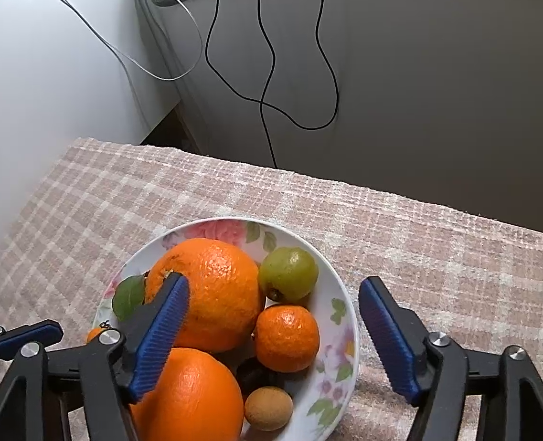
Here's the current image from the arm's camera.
> How much deeper does the spot at [243, 247] sit in the image than the green fruit at [288, 267]?
(A) 8.7 inches
(B) 3.9 inches
(C) 1.8 inches
(D) 0.8 inches
(C)
> Which has more distance from the camera: the big orange at [213, 293] or the spot at [376, 321]?
(A) the spot at [376, 321]
(B) the big orange at [213, 293]
(B)
> Say the depth of the spot at [474, 299].
(A) 3.1 inches
(B) 6.5 inches
(B)
> If you measured straight from the big orange at [213, 293] to the green fruit at [288, 267] with a ruler, what would you get?
(A) 3.0 inches
(B) 1.6 inches
(B)
> Which is at less depth: the spot at [320, 33] or the spot at [473, 358]?
(A) the spot at [473, 358]
(B) the spot at [320, 33]
(A)
> Answer this for the image: the spot at [281, 275] closer to the camera than the spot at [143, 184]?
(A) No
(B) Yes
(B)
